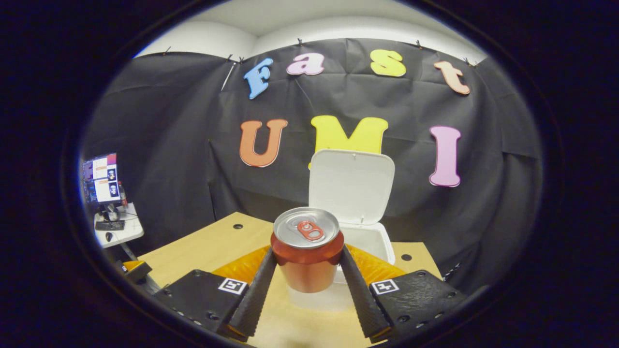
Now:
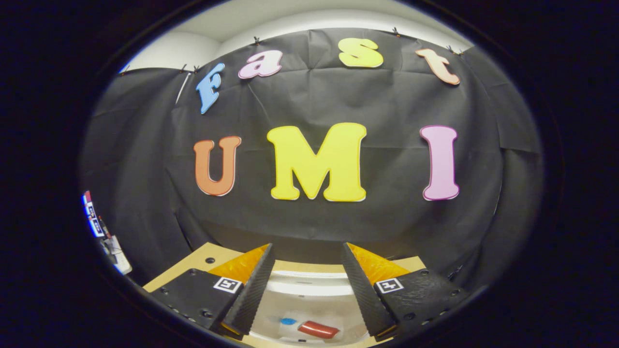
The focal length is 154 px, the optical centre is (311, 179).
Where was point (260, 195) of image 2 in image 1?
[298, 168]
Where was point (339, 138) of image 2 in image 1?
[367, 129]
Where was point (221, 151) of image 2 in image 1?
[268, 130]
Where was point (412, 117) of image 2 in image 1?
[425, 118]
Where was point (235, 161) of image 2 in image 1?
[280, 139]
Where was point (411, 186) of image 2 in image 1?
[420, 172]
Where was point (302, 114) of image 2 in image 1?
[339, 108]
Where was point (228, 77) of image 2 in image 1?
[277, 71]
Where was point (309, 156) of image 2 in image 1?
[343, 140]
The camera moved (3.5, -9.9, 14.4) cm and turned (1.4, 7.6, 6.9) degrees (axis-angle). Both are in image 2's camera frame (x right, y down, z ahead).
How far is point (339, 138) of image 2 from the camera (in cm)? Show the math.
Same point in image 1: (367, 129)
Lens distortion: too large to triangulate
Depth ~ 49.8 cm
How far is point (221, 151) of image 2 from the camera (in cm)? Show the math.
Same point in image 1: (268, 130)
Lens distortion: too large to triangulate
Depth ~ 59.1 cm
